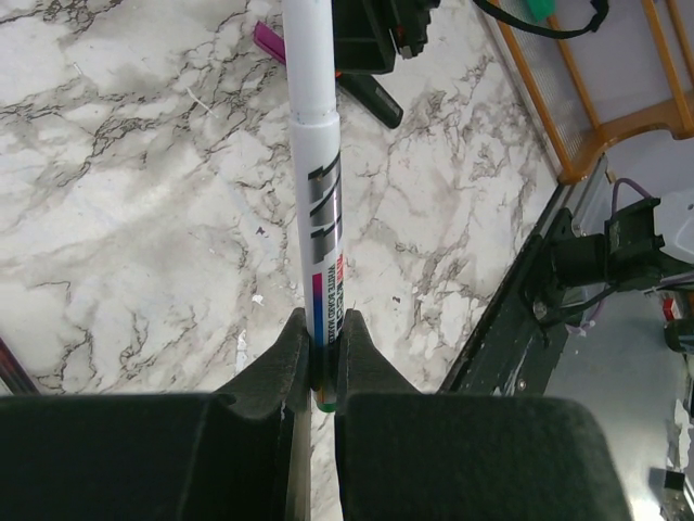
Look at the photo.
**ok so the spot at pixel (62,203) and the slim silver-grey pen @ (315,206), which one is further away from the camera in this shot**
spot at pixel (62,203)

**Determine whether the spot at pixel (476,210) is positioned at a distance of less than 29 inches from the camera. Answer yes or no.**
Yes.

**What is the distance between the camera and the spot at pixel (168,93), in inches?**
10.5

